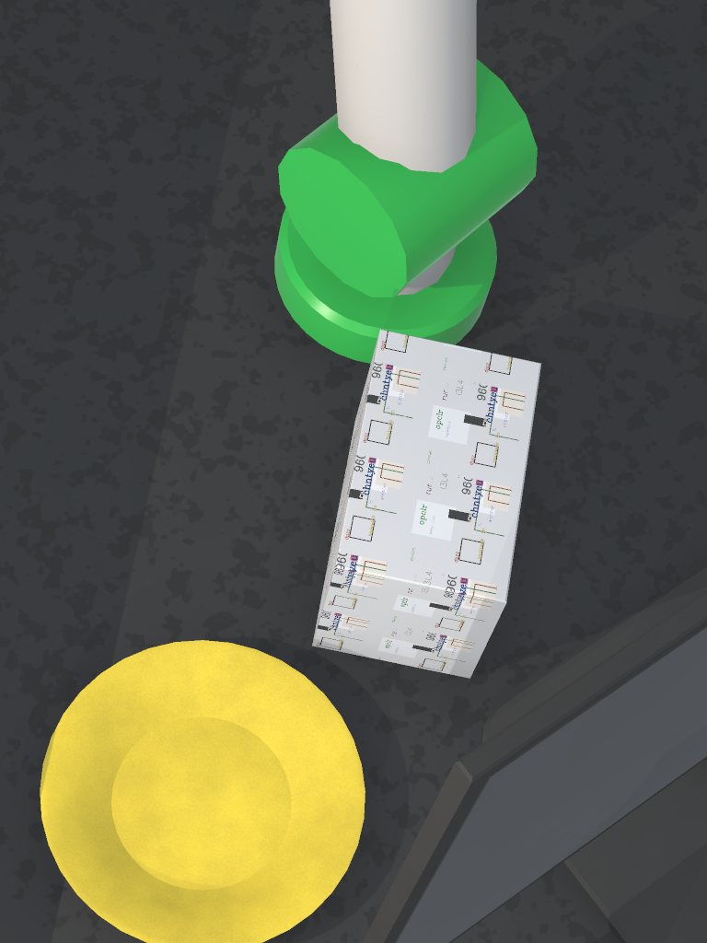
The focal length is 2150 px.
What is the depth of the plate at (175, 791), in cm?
102.5
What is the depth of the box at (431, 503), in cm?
107.8
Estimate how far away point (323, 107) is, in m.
1.240
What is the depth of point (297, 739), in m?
1.054
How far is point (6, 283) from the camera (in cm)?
116.0
